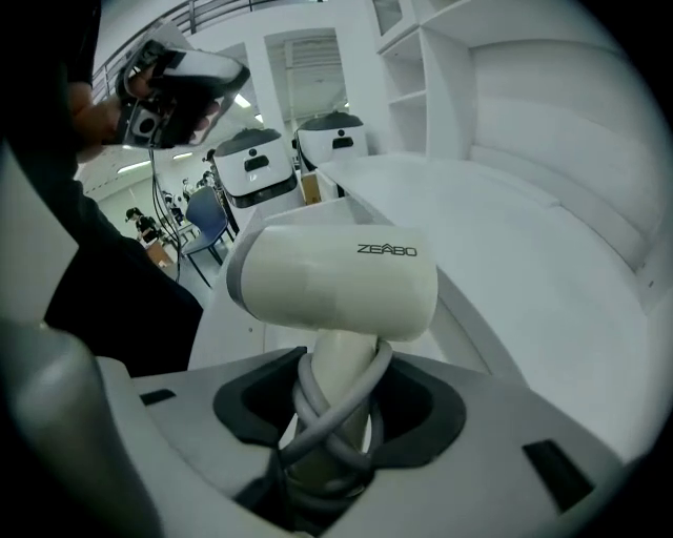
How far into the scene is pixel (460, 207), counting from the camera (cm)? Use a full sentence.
Looking through the camera, pixel (460, 207) is about 18.8 cm away.
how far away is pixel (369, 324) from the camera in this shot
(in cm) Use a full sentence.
The range from the camera to pixel (369, 324) is 8.4 cm.
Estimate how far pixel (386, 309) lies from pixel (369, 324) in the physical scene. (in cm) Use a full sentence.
The Euclidean distance from pixel (369, 324) to pixel (386, 309) measures 1.3 cm.
